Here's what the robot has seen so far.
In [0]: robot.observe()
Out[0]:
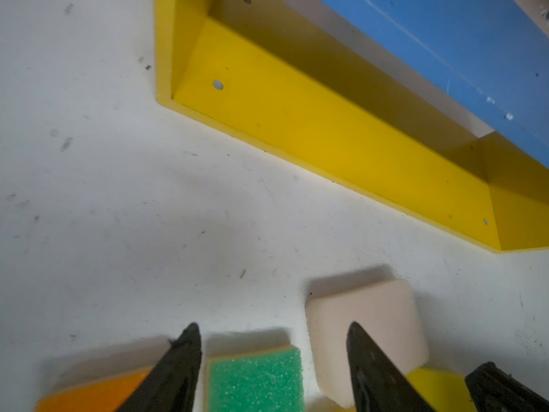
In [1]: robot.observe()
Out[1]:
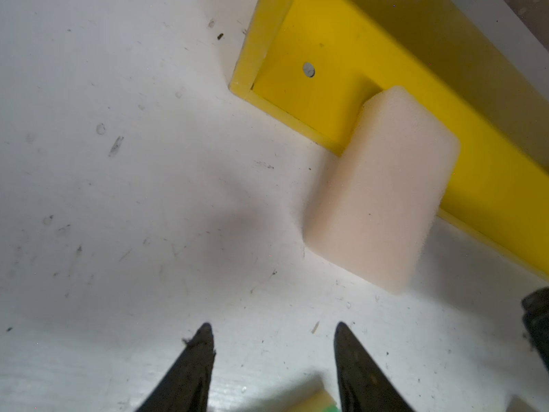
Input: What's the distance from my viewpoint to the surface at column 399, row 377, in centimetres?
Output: ~18.1 centimeters
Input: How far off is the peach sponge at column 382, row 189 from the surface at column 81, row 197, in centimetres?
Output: ~16.9 centimeters
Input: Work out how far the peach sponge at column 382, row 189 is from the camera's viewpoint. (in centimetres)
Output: ~14.7 centimeters
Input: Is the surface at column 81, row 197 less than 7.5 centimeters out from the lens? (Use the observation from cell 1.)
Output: no
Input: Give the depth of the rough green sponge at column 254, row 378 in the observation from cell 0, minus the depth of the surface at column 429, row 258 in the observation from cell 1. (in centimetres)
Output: -3.9 centimeters
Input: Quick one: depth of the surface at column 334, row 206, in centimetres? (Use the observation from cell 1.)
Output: ~14.4 centimeters
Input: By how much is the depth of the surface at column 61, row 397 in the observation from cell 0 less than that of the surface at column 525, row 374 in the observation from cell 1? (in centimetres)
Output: 11.8 centimeters
